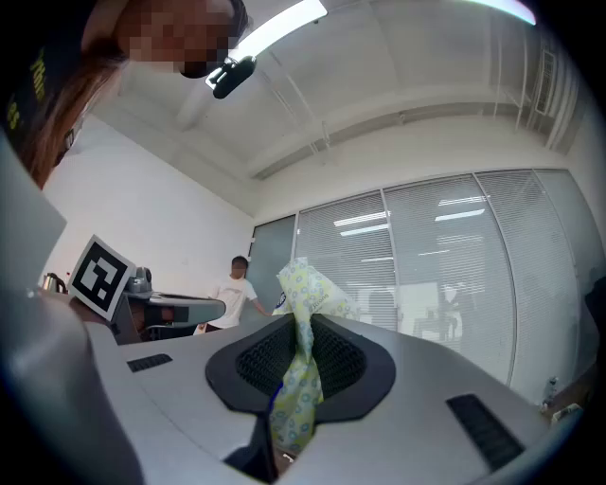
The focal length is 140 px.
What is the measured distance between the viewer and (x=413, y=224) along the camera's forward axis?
111.5 cm

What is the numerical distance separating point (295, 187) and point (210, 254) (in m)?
1.600

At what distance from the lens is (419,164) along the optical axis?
1.234 meters

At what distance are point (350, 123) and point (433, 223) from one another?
1639mm

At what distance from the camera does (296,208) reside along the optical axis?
6.468 feet

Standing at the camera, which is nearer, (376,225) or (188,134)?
(376,225)

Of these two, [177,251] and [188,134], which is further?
[188,134]

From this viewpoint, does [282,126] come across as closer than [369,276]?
No

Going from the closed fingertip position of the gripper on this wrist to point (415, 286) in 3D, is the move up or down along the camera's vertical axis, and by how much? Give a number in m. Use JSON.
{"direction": "down", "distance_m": 0.308}

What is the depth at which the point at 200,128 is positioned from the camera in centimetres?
164.5

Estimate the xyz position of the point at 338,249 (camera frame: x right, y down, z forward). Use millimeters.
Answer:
(351, 86, 1454)

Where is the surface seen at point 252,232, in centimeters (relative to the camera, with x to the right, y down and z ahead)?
(-88.9, -15.0, 234.5)

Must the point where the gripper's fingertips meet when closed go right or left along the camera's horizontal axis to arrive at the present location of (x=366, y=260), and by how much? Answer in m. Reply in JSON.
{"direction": "right", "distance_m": 0.583}

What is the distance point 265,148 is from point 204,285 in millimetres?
2345

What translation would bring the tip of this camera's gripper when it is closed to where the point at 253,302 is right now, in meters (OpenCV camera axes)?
(-0.611, 0.687, 1.484)

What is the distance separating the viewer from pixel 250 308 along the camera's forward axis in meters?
1.786

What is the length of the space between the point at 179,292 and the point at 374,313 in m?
2.054

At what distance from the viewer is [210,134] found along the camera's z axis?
1.782 meters

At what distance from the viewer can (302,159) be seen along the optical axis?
7.902ft

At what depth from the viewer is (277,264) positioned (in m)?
1.810

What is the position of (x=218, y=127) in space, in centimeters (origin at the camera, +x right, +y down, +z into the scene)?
(-137.0, -181.0, 170.2)

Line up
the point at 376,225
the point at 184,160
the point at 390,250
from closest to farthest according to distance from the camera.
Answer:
1. the point at 390,250
2. the point at 376,225
3. the point at 184,160

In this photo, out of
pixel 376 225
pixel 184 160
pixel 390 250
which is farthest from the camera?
pixel 184 160

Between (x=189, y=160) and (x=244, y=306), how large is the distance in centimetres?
234.2

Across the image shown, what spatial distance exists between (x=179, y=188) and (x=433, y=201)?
115.68 inches

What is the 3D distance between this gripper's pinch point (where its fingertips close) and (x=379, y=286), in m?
1.239

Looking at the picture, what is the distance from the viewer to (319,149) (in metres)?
2.187
